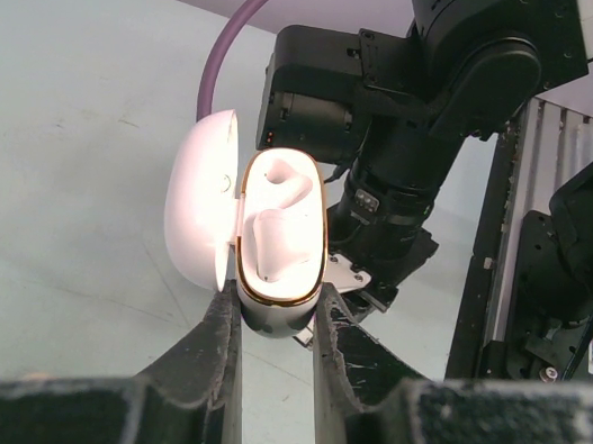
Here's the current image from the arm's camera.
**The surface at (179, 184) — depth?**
11.3 centimetres

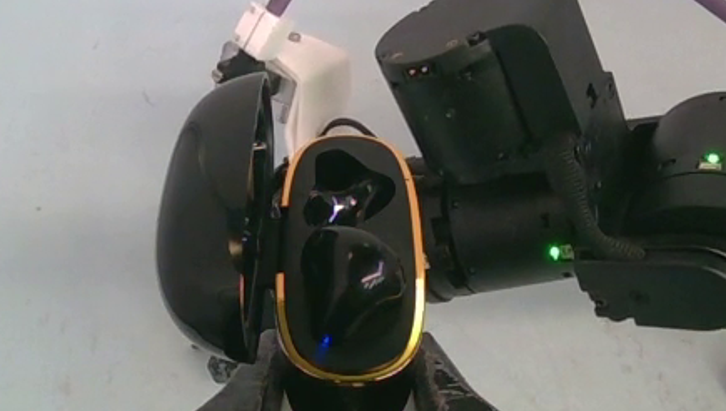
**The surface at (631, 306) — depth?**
25.2 centimetres

